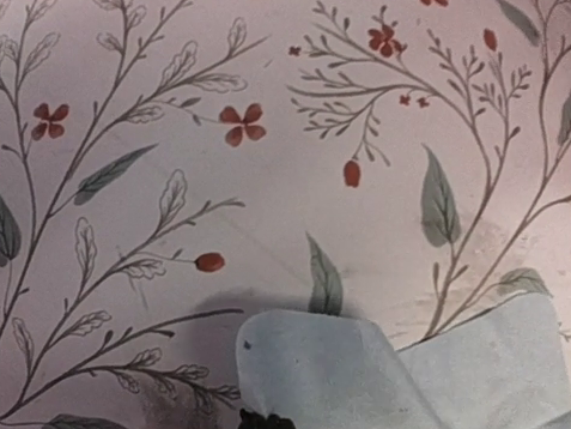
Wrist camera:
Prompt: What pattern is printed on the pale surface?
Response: It has a pattern of thin branches, leaves, and small red flowers and buds.

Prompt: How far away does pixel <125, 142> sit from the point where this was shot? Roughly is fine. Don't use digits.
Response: eleven centimetres

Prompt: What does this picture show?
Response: A pale pinkish surface printed with plants is seen from close up, with a smooth light blue-grey item and a small dark object at the bottom edge.

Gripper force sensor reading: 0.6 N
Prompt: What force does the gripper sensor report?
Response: 0.6 N

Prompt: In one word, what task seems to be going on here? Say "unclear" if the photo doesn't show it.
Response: Unclear

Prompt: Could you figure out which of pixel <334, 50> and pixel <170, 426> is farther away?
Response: pixel <334, 50>

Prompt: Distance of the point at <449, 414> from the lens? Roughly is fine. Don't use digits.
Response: eleven centimetres

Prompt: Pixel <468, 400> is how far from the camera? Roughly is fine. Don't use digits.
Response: eleven centimetres

